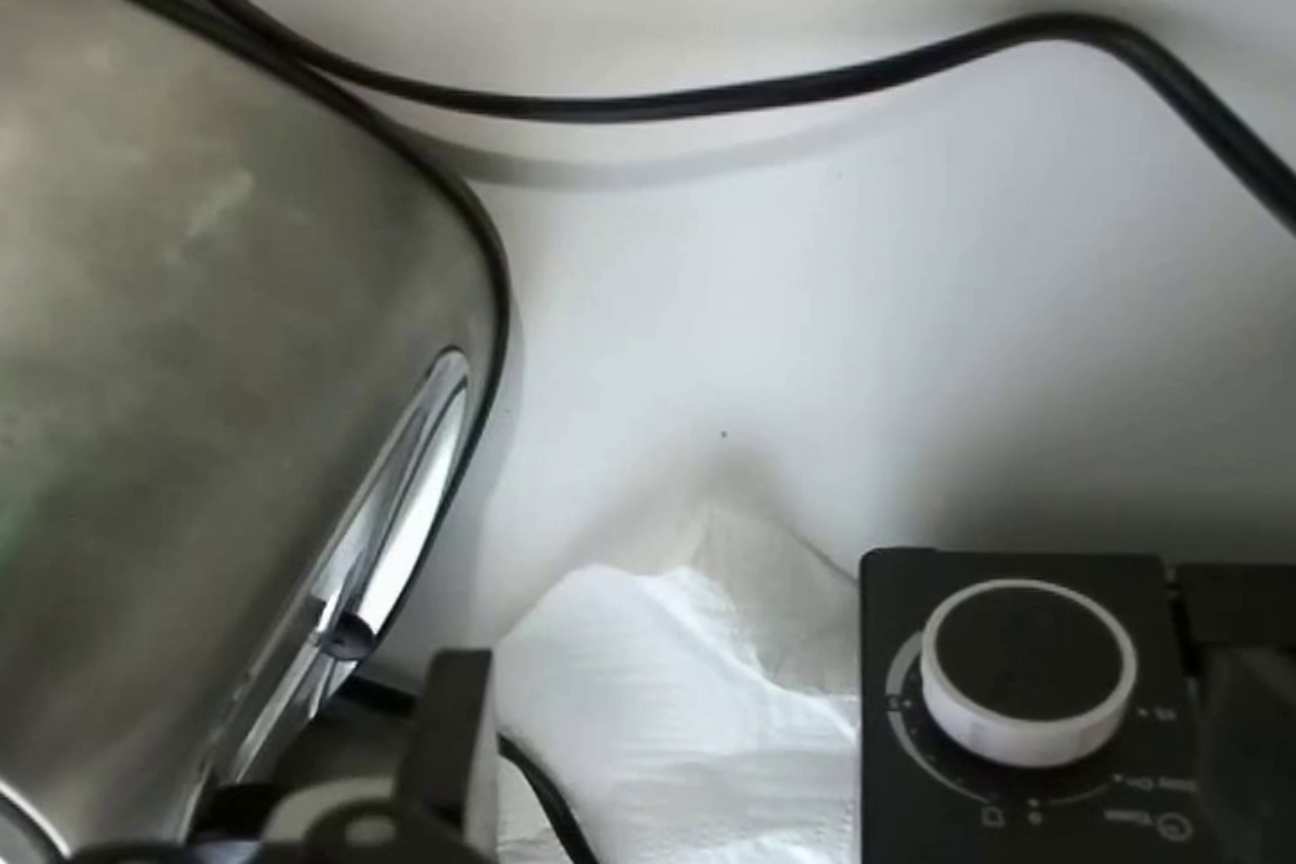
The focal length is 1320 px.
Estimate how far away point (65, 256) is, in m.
0.219
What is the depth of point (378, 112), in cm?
29.6
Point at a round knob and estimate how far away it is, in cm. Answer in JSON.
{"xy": [1025, 663], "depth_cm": 27.1}
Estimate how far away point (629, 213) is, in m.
0.304
